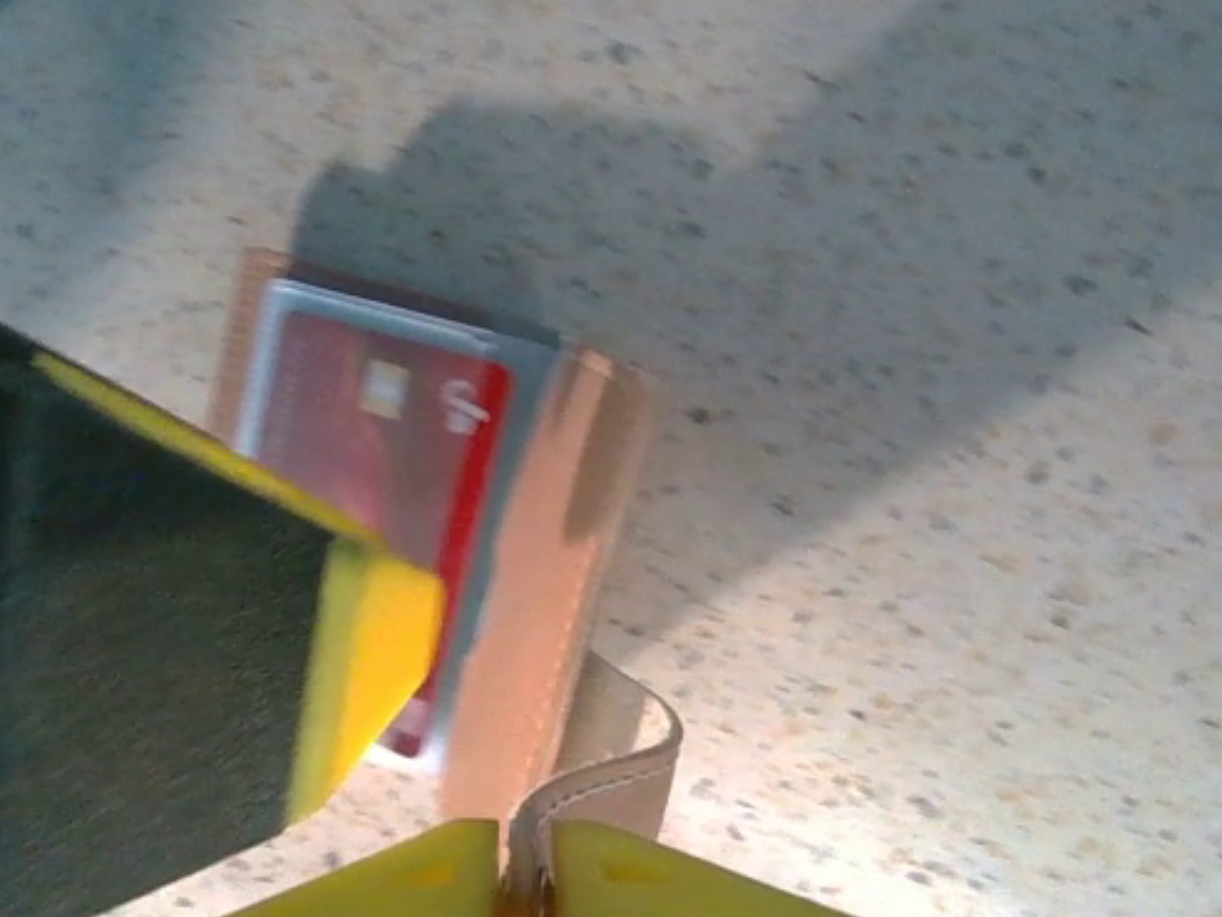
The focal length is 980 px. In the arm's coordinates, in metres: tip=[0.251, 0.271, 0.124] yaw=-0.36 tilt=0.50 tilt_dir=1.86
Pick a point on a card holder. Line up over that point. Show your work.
Card holder: pixel (557, 555)
Where the gripper would land: (698, 640)
Offset right in the picture ~ -0.029 m
Offset up in the picture ~ 0.018 m
Picture right, in the arm's axes = (cos(yaw), sin(yaw)) = (cos(-0.36), sin(-0.36)) = (0.936, -0.352)
Picture up, in the arm's axes = (-sin(yaw), cos(yaw)) = (0.352, 0.936)
Move = offset right * picture right + offset up * picture up = -0.029 * (0.936, -0.352) + 0.018 * (0.352, 0.936) = (-0.021, 0.027) m
Target = tip + move = (0.251, 0.271) + (-0.021, 0.027) = (0.230, 0.298) m
Distance to move = sqrt((-0.021)**2 + 0.027**2) = 0.034 m
Already lined up (within 0.02 m)? 0.034 >= 0.02, so no
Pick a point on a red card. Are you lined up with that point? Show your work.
Red card: pixel (381, 436)
Where the gripper would land: (698, 640)
Offset right in the picture ~ -0.064 m
Offset up in the picture ~ 0.043 m
Picture right, in the arm's axes = (cos(yaw), sin(yaw)) = (cos(-0.36), sin(-0.36)) = (0.936, -0.352)
Picture up, in the arm's axes = (-sin(yaw), cos(yaw)) = (0.352, 0.936)
Move = offset right * picture right + offset up * picture up = -0.064 * (0.936, -0.352) + 0.043 * (0.352, 0.936) = (-0.045, 0.063) m
Target = tip + move = (0.251, 0.271) + (-0.045, 0.063) = (0.206, 0.334) m
Distance to move = sqrt((-0.045)**2 + 0.063**2) = 0.077 m
Lined up (within 0.02 m)? 0.077 >= 0.02, so no
